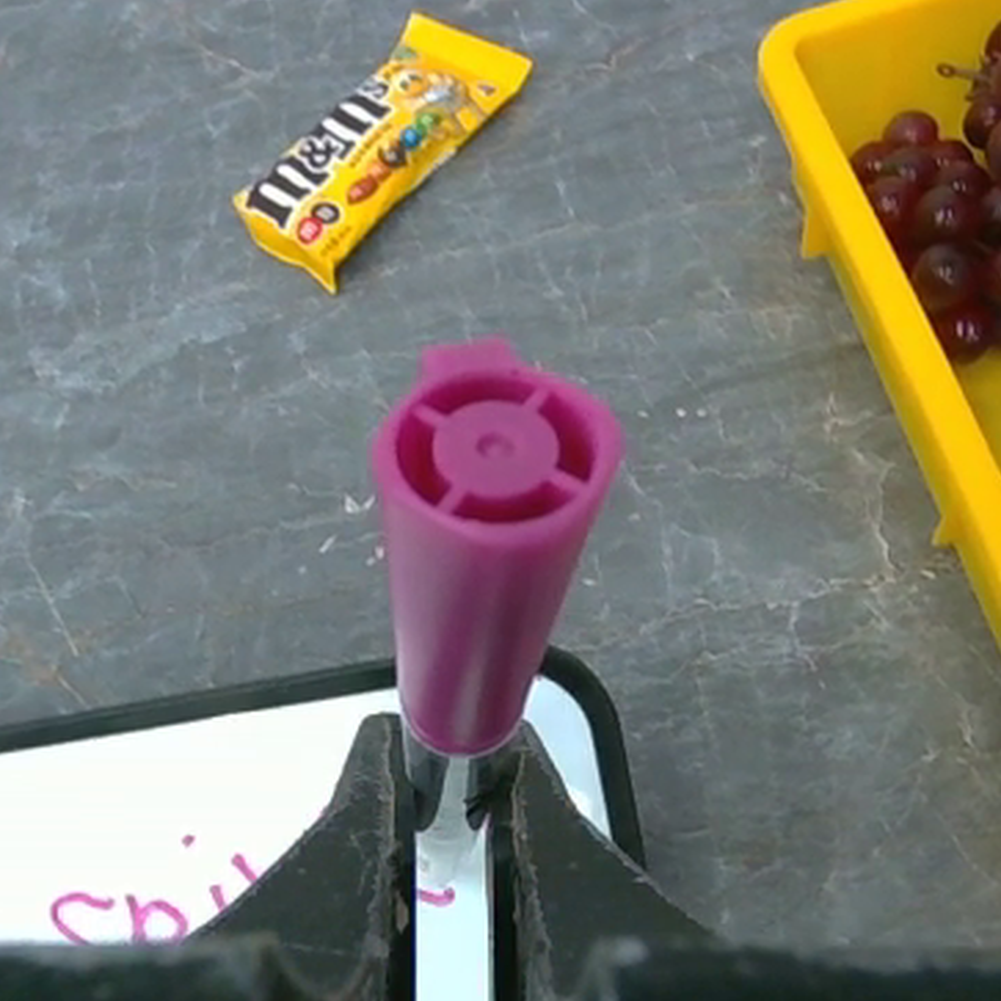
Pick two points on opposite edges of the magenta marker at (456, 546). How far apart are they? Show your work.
Actual span ≈ 1.3 cm
Edges: (380, 517), (566, 589)
Apparent span = sqrt((566 - 380)^2 + (589 - 517)^2) = 199 px
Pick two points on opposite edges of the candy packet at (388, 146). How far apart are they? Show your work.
Actual span ≈ 5.1 cm
Edges: (340, 102), (425, 180)
Apparent span = sqrt((425 - 340)^2 + (180 - 102)^2) = 115 px
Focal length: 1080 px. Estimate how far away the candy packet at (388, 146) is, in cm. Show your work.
Depth = focal length * actual span / apparent span = 1080 * 5.1 / 115 = 47.9 cm
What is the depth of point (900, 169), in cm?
37.0
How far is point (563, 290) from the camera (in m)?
0.422
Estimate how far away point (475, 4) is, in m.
0.500
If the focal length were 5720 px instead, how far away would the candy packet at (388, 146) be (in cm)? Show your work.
Depth = focal length * actual span / apparent span = 5720 * 5.1 / 115 = 253.7 cm
